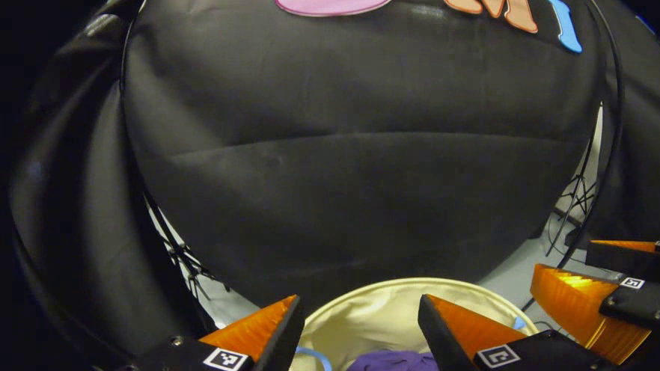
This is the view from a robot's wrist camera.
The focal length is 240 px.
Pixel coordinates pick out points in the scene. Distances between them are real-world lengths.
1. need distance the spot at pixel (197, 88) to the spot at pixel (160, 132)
13.5 cm
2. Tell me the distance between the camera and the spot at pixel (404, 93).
Looks like 43.7 cm.
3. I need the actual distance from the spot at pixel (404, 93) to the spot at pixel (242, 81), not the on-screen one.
32.1 cm or so.
